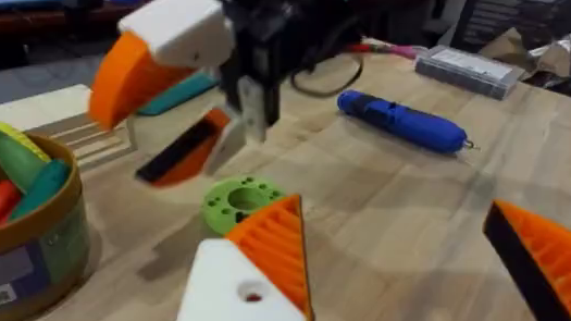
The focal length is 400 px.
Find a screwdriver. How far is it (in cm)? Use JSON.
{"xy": [400, 118], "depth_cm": 58.0}
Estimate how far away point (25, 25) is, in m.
1.18
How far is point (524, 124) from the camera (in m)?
0.69
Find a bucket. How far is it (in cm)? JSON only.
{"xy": [25, 252], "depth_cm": 26.7}
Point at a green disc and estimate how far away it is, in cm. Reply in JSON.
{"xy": [244, 201], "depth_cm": 43.7}
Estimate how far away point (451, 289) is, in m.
0.38
